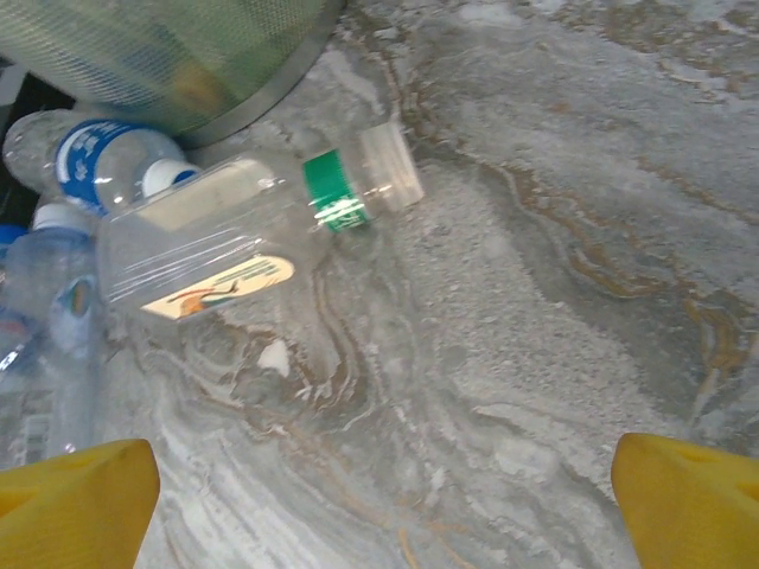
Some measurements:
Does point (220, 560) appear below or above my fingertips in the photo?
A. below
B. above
A. below
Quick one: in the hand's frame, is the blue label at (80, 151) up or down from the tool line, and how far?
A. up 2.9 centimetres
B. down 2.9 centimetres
A. up 2.9 centimetres
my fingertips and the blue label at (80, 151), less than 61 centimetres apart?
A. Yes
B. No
A. Yes
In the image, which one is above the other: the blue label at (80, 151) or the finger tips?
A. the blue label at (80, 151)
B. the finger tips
A. the blue label at (80, 151)
